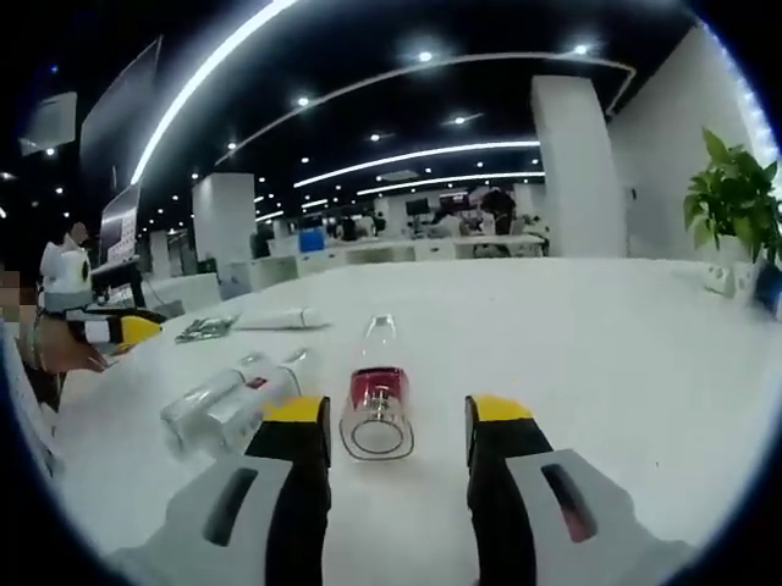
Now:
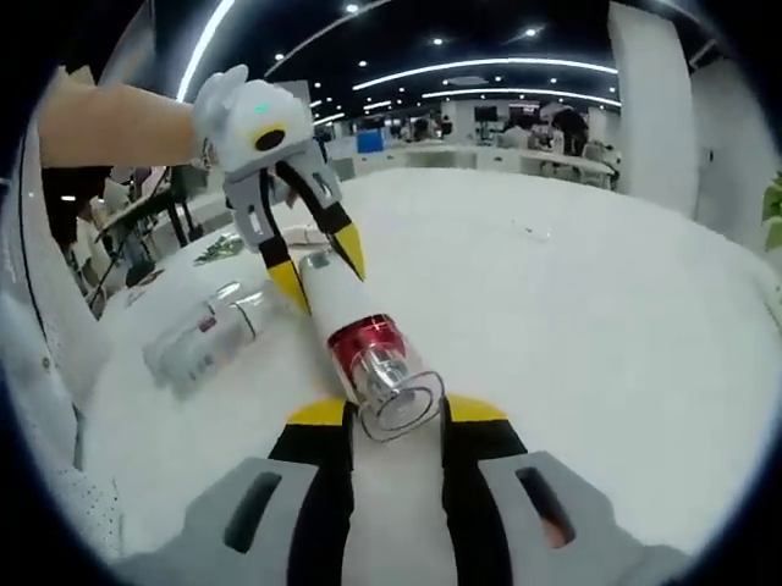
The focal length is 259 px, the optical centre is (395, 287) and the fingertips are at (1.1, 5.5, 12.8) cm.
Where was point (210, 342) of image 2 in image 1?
[259, 399]
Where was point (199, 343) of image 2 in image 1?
[250, 401]
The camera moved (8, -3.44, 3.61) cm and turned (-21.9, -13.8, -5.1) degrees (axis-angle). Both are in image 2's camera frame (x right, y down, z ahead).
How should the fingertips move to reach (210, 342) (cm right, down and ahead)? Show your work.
In image 1: (259, 399)
Lens distortion: too large to triangulate
Estimated depth ≈ 15.1 cm
Right of the camera ≈ -13.5 cm
Down from the camera ≈ 4.0 cm
From the fingertips = (right, down, depth) − fingertips = (-13.5, 4.0, 15.1) − (1.1, 5.5, 12.8) = (-14.6, -1.5, 2.3) cm
If I closed now, would that point be between the fingertips? no
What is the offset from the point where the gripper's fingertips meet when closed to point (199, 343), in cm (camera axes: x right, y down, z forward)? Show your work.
In image 1: (250, 401)
Lens distortion: too large to triangulate
Estimated depth ≈ 14.6 cm
Right of the camera ≈ -14.2 cm
Down from the camera ≈ 4.1 cm
From the fingertips = (right, down, depth) − fingertips = (-14.2, 4.1, 14.6) − (1.1, 5.5, 12.8) = (-15.3, -1.4, 1.8) cm
If I closed now, would that point be between the fingertips? no
